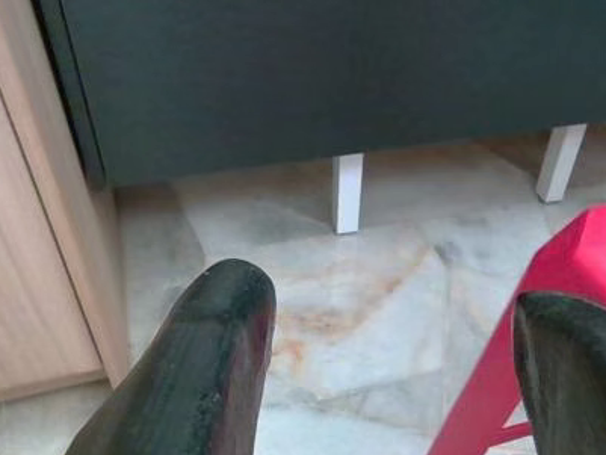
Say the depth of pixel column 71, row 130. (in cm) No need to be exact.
I'd say 70 cm.
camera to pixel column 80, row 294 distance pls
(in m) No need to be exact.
Roughly 0.63 m from the viewpoint.
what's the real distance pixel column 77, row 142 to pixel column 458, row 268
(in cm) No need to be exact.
58 cm or so.
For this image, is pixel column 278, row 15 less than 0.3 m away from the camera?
No.
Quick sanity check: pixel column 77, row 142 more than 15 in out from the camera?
Yes.
